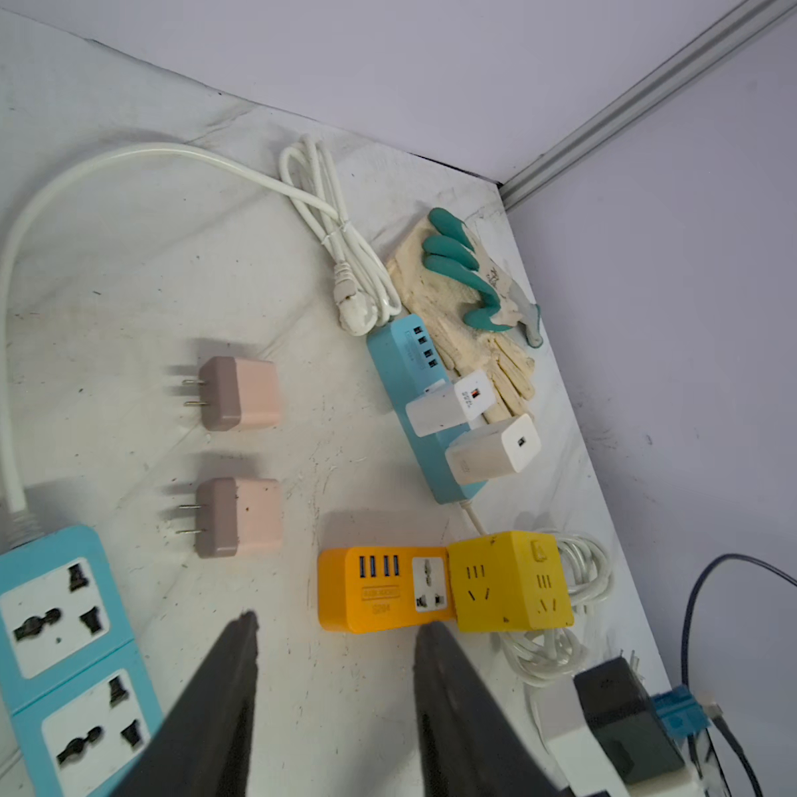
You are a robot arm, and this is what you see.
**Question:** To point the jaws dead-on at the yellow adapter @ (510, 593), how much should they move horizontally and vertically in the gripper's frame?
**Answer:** Move 4.4 inches to the right and 6.4 inches down.

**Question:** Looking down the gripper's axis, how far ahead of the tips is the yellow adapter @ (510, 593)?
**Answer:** 5.9 inches along the approach axis.

